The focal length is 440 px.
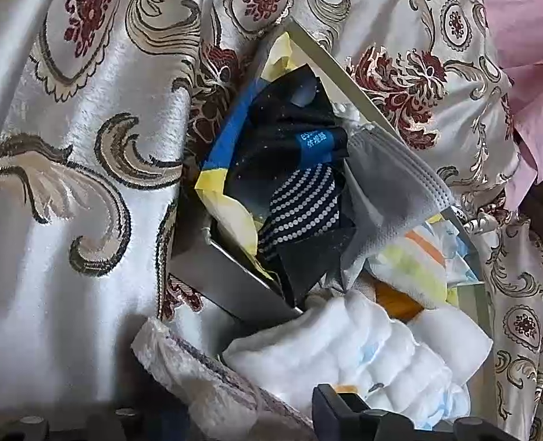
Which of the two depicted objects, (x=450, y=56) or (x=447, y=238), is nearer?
(x=447, y=238)

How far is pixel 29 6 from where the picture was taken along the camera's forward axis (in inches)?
3.47

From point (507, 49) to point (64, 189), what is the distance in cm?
89.3

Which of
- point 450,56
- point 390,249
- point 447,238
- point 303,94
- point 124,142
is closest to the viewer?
point 124,142

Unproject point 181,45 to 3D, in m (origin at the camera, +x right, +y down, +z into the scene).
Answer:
(-0.043, -0.089, 0.202)

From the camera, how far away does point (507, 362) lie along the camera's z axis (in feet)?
1.50

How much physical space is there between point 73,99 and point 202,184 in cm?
6.3

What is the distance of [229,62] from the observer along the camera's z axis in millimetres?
280

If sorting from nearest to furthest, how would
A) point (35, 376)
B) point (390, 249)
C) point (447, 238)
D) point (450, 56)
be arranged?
point (35, 376), point (390, 249), point (447, 238), point (450, 56)

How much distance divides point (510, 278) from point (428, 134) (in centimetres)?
27.3

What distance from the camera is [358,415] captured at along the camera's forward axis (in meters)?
0.10

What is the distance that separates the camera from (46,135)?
13.7 cm

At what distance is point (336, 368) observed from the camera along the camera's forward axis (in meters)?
0.18

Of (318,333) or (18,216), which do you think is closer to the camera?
(18,216)

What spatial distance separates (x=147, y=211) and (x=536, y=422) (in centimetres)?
52.3

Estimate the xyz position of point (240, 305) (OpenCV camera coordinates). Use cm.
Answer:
(-1.3, 3.7, 18.6)

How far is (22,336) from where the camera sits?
111 millimetres

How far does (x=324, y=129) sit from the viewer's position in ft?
0.70

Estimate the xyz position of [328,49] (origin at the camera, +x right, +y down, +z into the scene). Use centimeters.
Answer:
(5.1, -15.4, 36.7)

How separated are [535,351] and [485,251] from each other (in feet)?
0.64

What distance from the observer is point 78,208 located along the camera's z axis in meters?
0.14

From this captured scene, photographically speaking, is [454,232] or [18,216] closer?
[18,216]

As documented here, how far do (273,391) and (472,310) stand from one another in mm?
345
